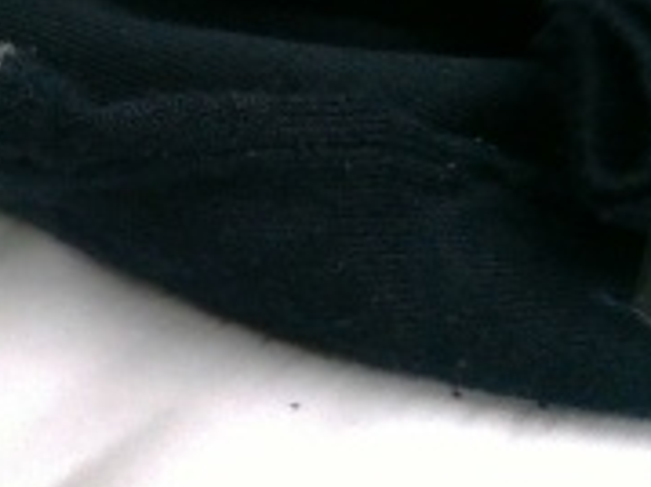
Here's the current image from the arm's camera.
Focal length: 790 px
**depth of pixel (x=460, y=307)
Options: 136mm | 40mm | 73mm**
136mm

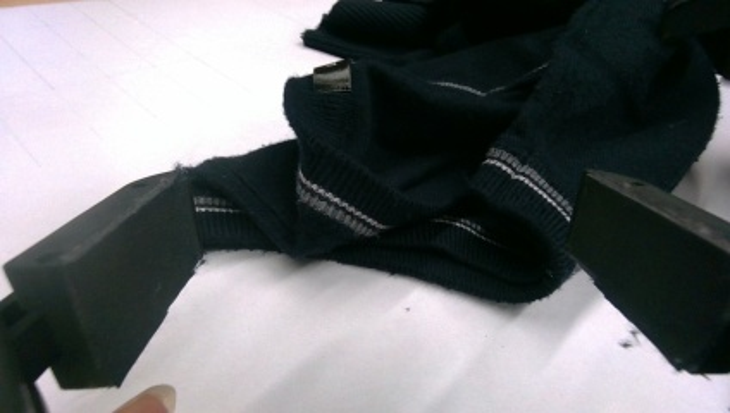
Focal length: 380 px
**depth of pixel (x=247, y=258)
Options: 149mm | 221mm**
149mm

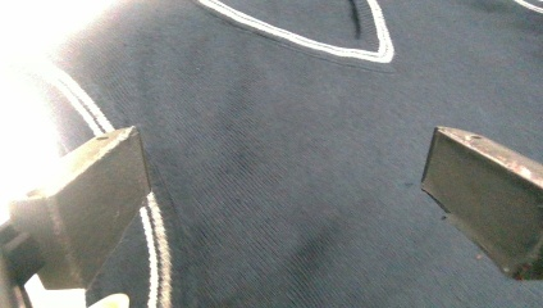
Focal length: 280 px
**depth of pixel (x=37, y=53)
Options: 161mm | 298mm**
161mm

